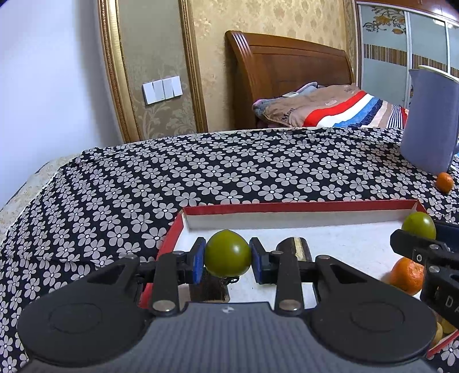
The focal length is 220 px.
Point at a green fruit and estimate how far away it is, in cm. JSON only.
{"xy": [227, 251], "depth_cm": 13.3}
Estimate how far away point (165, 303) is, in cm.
6.1
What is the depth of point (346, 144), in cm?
42.9
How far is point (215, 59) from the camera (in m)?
0.963
